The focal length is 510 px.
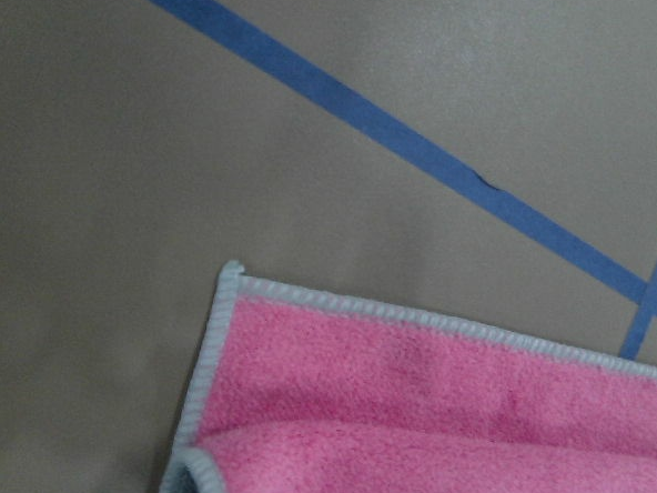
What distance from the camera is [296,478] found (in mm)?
143

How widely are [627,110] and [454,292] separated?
10.5 cm

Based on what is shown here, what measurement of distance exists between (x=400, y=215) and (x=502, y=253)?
0.146 ft

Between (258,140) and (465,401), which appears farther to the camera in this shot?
(465,401)

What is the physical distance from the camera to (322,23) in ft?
0.52

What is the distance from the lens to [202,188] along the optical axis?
152mm

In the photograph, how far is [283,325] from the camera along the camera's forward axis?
159 millimetres

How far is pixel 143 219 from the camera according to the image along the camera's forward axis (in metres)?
0.15

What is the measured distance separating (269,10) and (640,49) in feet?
0.50

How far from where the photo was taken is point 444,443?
170 mm

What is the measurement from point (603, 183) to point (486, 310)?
7.1 cm

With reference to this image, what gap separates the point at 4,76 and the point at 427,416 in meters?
0.17

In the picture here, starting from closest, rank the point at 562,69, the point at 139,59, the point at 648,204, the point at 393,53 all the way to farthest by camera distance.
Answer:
the point at 139,59
the point at 393,53
the point at 562,69
the point at 648,204

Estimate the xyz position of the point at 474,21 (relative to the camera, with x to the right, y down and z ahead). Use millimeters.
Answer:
(50, -78, 177)

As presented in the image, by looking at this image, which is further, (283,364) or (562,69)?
(562,69)

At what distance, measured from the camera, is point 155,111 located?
14.6 centimetres

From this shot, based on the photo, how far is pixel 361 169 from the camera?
0.17 meters

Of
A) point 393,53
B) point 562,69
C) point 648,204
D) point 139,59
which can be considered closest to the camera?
point 139,59

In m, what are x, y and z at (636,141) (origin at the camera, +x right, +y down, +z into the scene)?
(0.125, -0.043, 0.206)

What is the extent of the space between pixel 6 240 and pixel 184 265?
0.151 feet

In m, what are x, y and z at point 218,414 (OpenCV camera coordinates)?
(-0.033, 0.051, 0.156)

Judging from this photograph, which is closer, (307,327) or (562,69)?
(307,327)

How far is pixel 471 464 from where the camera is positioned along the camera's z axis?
0.17m
